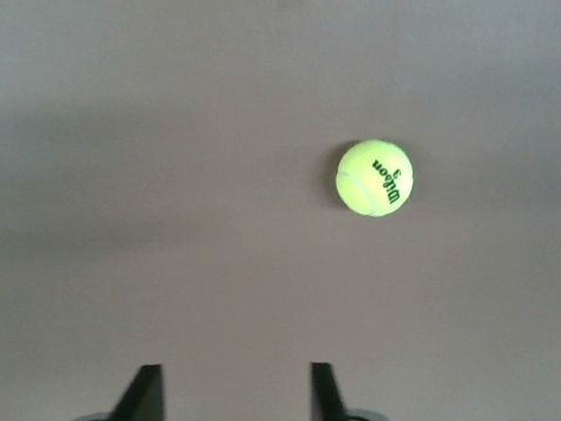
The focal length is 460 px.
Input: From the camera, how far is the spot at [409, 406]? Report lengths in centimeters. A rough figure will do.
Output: Maybe 55 centimeters.
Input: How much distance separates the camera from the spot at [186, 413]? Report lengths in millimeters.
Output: It's 536 millimeters away.
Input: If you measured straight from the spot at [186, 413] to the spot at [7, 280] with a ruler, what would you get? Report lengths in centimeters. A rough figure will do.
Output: About 25 centimeters, straight-line.
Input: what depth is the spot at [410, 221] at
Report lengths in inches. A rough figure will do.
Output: That's 19 inches.
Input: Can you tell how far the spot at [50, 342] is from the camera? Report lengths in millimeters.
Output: Somewhere near 491 millimeters.
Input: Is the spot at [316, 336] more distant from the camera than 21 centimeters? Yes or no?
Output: Yes.
